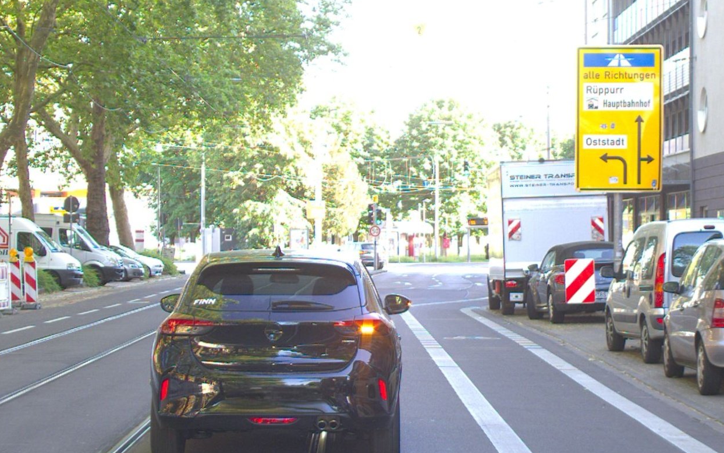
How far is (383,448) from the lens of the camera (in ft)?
45.8

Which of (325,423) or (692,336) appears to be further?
(692,336)

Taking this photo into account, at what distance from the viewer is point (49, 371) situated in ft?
73.7

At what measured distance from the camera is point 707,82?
59726 millimetres

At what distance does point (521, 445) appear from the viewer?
15008 millimetres

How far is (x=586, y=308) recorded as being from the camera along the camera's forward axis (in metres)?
36.5

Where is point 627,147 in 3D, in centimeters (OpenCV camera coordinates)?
(457, -135, 3432)

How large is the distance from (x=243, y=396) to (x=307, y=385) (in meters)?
0.54

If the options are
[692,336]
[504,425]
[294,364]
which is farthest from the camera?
[692,336]

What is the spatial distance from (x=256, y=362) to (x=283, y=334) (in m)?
0.25

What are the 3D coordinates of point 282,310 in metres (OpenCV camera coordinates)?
(-0.51, 0.53, 12.79)

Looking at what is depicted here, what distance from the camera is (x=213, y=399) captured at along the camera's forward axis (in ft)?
41.6

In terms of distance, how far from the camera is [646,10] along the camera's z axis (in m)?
74.8

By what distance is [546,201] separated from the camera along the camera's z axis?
133ft

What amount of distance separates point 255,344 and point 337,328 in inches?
21.4

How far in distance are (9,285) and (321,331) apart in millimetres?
29872

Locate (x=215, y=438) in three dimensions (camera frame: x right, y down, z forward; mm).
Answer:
(-972, 1389, 13148)

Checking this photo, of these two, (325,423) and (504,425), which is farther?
(504,425)

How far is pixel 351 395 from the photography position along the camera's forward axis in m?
12.7

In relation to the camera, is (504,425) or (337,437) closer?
(337,437)

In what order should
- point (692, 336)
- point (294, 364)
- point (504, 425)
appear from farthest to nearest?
point (692, 336)
point (504, 425)
point (294, 364)

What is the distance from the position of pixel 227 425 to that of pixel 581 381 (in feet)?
32.2

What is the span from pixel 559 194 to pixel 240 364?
28315 mm
